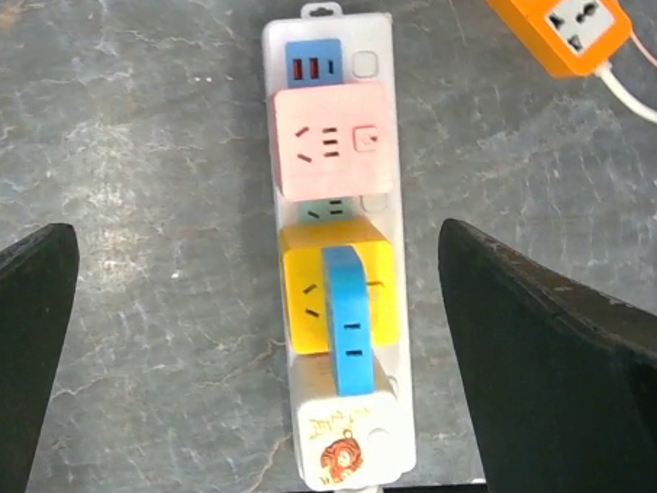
Current distance from fingertips to the pink plug at (x=332, y=141)?
A. 0.05m
B. 0.19m
C. 0.09m
D. 0.02m

B

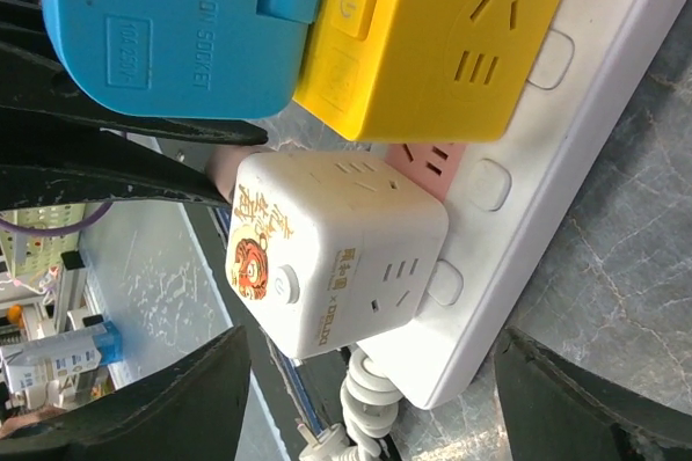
Current distance from fingertips to the blue adapter at (x=167, y=52)?
A. 0.05m
B. 0.26m
C. 0.15m
D. 0.09m

D

